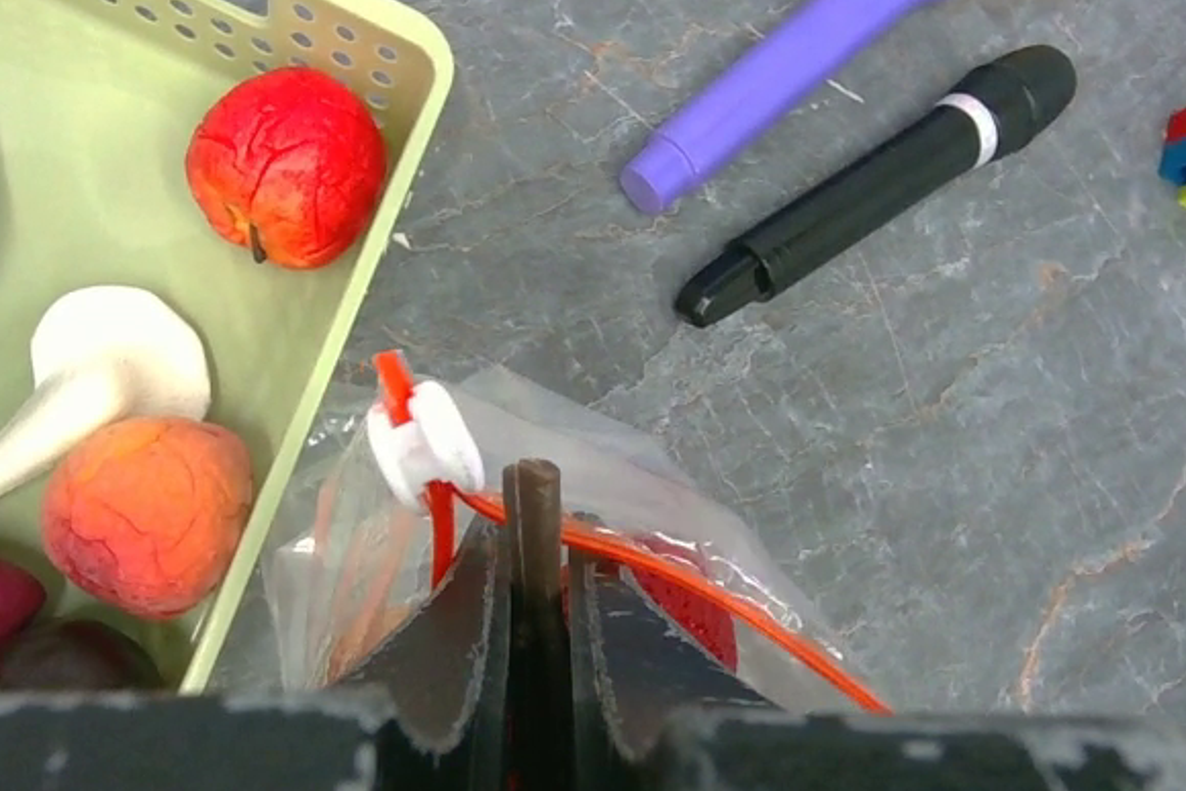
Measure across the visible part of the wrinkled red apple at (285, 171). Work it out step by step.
True span ≈ 6.8 cm
Opposite edges: (221, 236), (359, 98)
Span in the image = √((359 − 221)² + (236 − 98)²) = 195 px
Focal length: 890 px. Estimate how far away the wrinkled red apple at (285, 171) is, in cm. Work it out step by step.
Depth = focal length × true span ÷ span in the image = 890 × 6.8 ÷ 195 = 31.0 cm
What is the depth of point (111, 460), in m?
0.27
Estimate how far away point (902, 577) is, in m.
0.41
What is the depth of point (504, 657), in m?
0.09
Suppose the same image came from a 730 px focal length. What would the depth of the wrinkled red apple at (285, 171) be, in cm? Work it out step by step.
Depth = focal length × true span ÷ span in the image = 730 × 6.8 ÷ 195 = 25.5 cm
